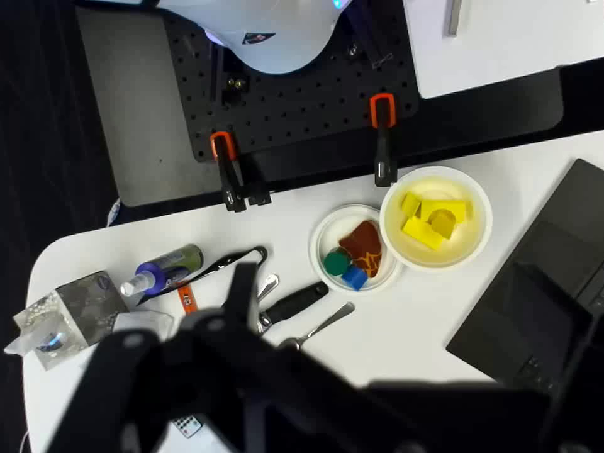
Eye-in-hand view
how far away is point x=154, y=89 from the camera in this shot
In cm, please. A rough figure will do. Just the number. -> 65
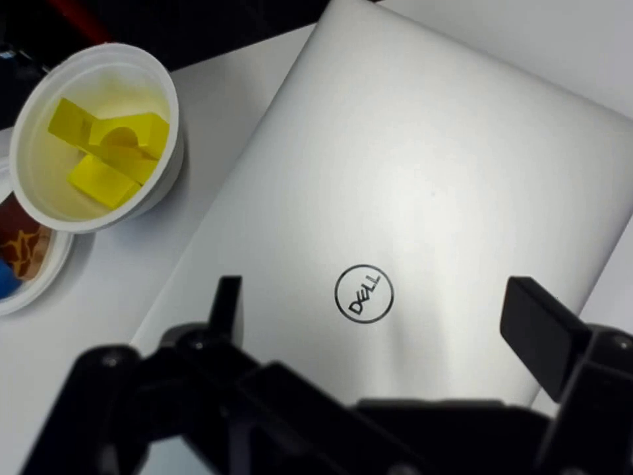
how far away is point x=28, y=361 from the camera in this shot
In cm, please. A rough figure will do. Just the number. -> 38
